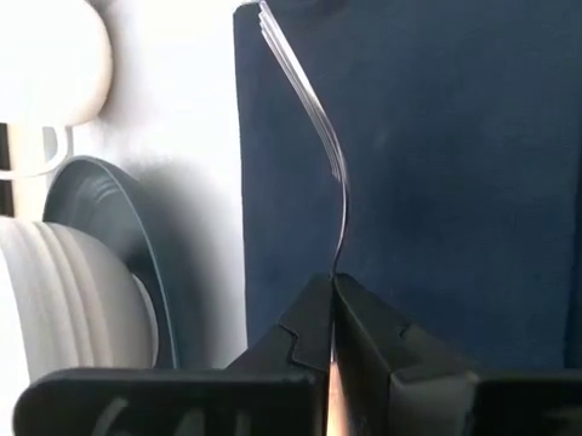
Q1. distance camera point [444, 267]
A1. 11.9cm

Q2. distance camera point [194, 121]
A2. 21.1cm

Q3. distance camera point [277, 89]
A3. 15.7cm

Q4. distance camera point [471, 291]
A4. 11.4cm

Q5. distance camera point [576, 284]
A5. 9.7cm

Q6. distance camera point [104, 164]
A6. 20.8cm

